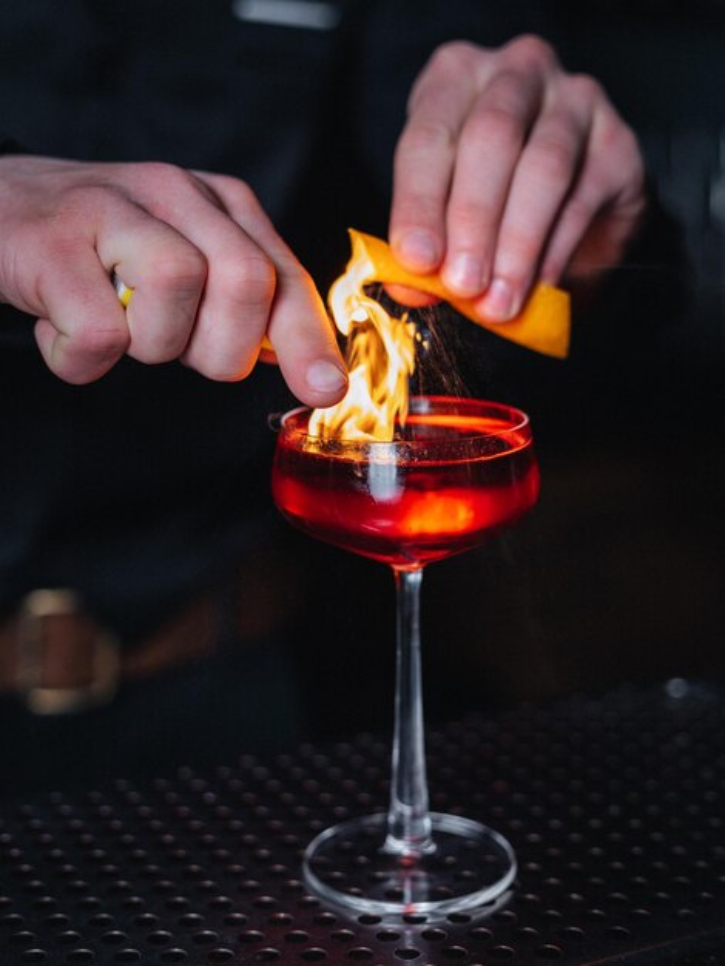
**Need the glass foot located at x=409, y=878's length.**
72 mm

**How wide must the gripper open to fit around the glass stem located at x=409, y=729?**
9 mm

**real length of the coupe cocktail glass located at x=408, y=531?**
172 mm

**what length is the orange peel located at x=520, y=329**
86 mm

**If you measured the glass stem located at x=409, y=729 with a tape, what would you get along its longest side?**
99 mm

